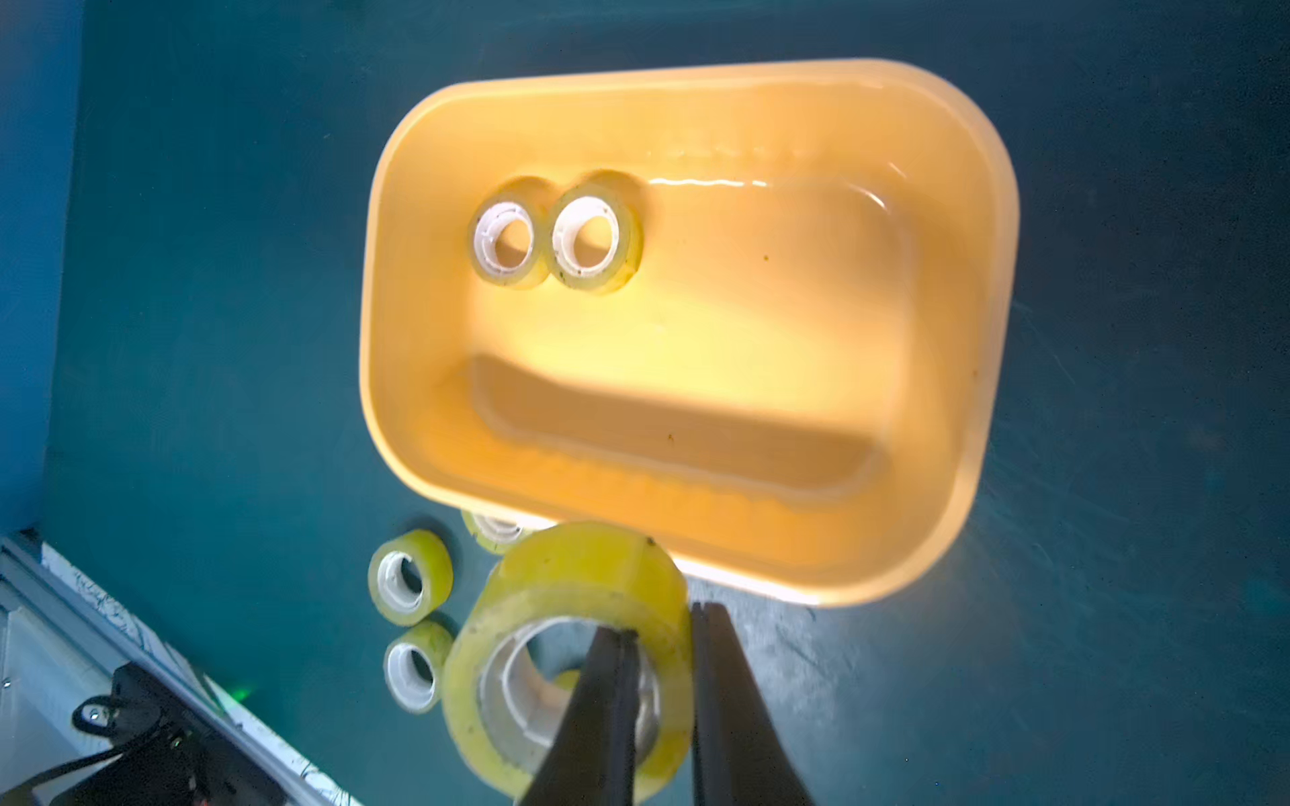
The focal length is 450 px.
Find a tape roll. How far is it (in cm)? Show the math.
Pixel: (410, 594)
Opposite edges: (371, 598), (449, 559)
Apparent size = √((449 − 371)² + (598 − 559)²) = 87 px
True size ≈ 5.3 cm
Depth = focal length × true size ÷ apparent size = 450 × 5.3 ÷ 87 = 27.4 cm
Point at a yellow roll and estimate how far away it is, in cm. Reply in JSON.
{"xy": [423, 645], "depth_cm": 26.8}
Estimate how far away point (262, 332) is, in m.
0.32
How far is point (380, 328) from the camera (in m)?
0.20
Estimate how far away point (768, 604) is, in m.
0.22
